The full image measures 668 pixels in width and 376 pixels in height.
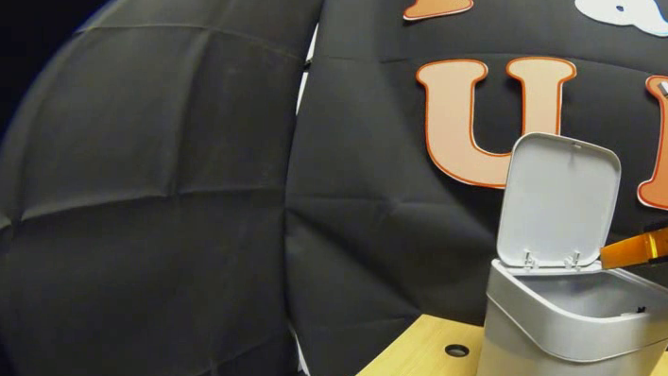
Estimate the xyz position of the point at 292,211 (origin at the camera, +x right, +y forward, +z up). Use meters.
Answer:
(-0.105, 0.756, -0.061)

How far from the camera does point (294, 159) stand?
752 millimetres

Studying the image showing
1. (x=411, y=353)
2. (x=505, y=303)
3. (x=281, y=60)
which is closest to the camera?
(x=505, y=303)

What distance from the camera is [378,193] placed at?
69.1cm

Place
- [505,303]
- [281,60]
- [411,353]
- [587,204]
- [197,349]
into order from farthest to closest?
[281,60], [411,353], [197,349], [587,204], [505,303]

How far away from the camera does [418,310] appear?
0.714 m

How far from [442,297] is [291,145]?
1.894ft

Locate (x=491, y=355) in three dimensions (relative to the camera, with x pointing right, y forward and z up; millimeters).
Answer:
(194, 295, -247)

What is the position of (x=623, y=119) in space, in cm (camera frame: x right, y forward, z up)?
(51.2, 36.9, 19.6)

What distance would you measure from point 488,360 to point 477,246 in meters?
0.323

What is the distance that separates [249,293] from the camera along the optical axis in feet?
2.085

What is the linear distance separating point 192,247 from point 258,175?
232mm

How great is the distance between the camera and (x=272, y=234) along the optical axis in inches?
28.12

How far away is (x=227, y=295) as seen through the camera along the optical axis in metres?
0.580

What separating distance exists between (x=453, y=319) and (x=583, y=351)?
1.876 ft

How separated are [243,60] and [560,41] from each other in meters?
0.660

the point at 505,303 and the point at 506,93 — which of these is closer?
the point at 505,303

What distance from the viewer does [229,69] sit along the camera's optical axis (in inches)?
22.32

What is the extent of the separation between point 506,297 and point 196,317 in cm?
54.5

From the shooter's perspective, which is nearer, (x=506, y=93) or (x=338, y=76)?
(x=506, y=93)

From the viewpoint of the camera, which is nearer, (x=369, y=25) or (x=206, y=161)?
(x=206, y=161)

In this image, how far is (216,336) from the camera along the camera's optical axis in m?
0.533

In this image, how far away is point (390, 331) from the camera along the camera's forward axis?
0.728 m
